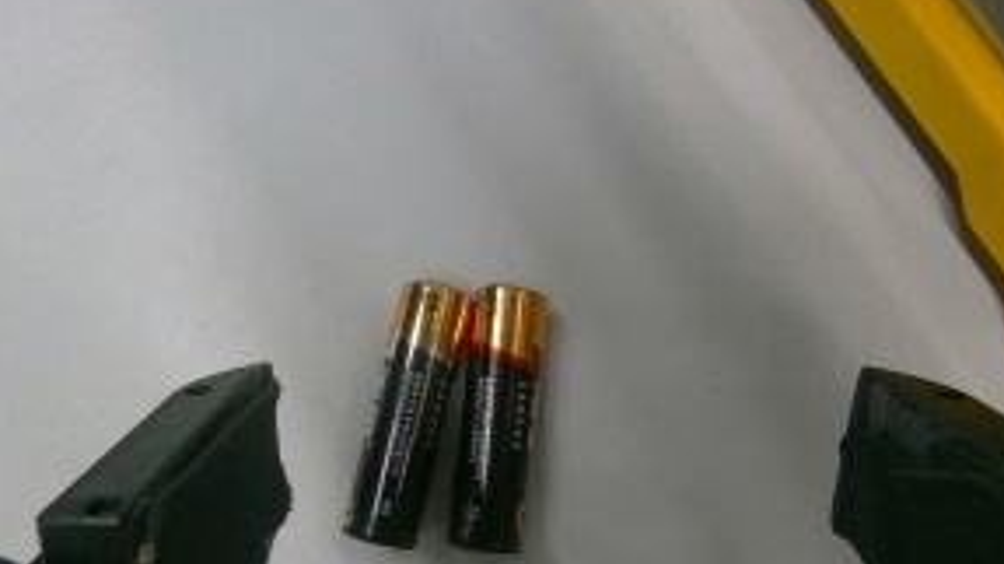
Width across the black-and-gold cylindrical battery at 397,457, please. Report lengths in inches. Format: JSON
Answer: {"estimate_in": 0.5}
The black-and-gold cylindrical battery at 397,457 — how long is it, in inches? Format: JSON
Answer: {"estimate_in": 1.9}
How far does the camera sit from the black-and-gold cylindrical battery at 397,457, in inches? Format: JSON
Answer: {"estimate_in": 5.4}
